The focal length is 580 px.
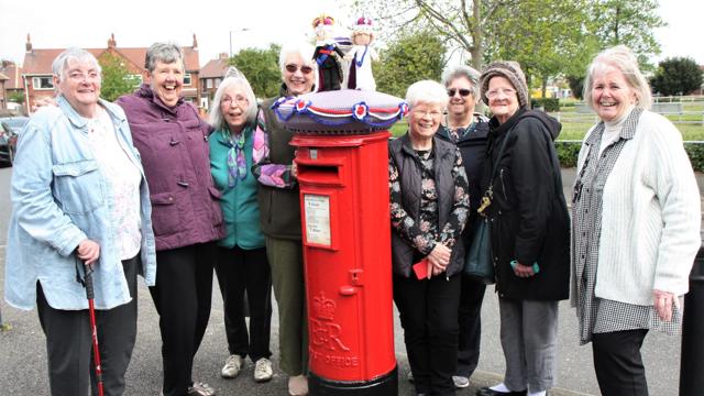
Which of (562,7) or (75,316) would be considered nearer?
(75,316)

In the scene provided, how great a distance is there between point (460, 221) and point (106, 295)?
1770 millimetres

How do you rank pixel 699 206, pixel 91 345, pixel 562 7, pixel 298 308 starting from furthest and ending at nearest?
pixel 562 7
pixel 298 308
pixel 91 345
pixel 699 206

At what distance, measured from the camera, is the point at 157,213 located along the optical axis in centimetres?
305

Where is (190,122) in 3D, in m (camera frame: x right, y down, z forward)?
(-0.90, -0.42, 3.23)

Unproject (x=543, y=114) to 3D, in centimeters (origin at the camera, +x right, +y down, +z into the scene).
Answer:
(98, -43, 296)

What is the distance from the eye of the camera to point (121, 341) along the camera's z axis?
9.50 feet

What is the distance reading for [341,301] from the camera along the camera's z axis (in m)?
2.84

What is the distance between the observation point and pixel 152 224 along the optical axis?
3.04 meters

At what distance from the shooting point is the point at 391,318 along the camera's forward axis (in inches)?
120

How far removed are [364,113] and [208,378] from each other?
223 centimetres

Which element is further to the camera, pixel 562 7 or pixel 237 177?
pixel 562 7

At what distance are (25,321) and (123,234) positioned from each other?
271cm

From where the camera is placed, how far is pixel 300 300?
11.1 feet

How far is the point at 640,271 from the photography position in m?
2.38

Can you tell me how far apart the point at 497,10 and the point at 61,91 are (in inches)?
380

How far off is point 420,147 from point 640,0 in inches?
1716

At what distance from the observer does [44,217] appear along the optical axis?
248 centimetres

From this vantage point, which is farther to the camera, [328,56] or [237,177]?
[237,177]

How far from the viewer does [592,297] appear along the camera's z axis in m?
2.56

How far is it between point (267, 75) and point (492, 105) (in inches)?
1821

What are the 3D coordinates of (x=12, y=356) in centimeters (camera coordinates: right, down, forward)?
(-242, 113, 412)

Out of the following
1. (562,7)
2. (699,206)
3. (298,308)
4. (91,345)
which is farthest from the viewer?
(562,7)
